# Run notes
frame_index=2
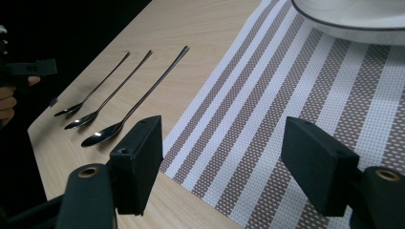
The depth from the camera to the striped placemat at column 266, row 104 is 15.6 cm.
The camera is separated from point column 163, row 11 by 49.7 cm.
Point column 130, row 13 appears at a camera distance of 109.1 cm.
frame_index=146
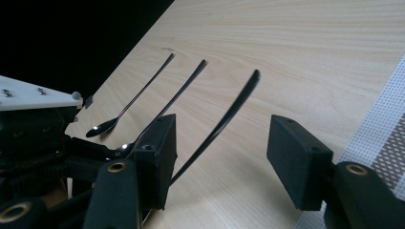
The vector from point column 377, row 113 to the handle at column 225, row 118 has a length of 10.5 cm.
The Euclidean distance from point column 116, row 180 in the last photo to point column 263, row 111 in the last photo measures 13.0 cm.
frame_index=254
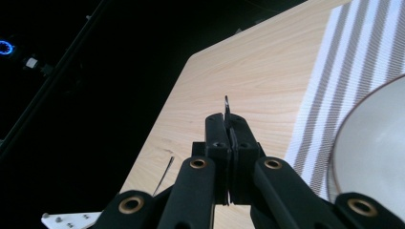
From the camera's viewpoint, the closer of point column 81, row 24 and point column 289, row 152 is point column 289, row 152.
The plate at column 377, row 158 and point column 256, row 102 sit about 20.3 cm from each other.
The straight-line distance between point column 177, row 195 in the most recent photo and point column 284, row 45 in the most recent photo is 36.7 cm.
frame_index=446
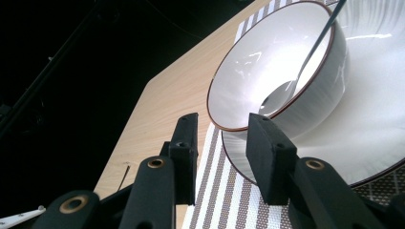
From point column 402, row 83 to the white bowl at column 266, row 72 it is 9.9 cm.
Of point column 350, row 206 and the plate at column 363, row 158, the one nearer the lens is point column 350, row 206.
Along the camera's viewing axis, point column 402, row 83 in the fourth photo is 13.9 cm out.
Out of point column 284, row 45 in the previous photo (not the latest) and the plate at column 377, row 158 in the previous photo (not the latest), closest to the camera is the plate at column 377, row 158 in the previous photo (not the latest).
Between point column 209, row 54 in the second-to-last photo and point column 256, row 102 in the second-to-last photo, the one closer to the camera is point column 256, row 102 in the second-to-last photo.
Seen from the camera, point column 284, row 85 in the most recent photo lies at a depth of 18.7 cm.
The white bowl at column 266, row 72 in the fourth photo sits 20.4 cm from the camera.
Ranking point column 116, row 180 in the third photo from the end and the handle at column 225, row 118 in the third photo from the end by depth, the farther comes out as the handle at column 225, row 118 in the third photo from the end.
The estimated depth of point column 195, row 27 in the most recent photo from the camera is 158.6 cm.
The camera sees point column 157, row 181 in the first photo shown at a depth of 16.7 cm.
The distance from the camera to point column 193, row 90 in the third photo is 56.6 cm.
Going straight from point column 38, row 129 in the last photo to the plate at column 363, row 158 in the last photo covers 129.5 cm.
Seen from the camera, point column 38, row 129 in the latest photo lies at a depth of 103.3 cm.
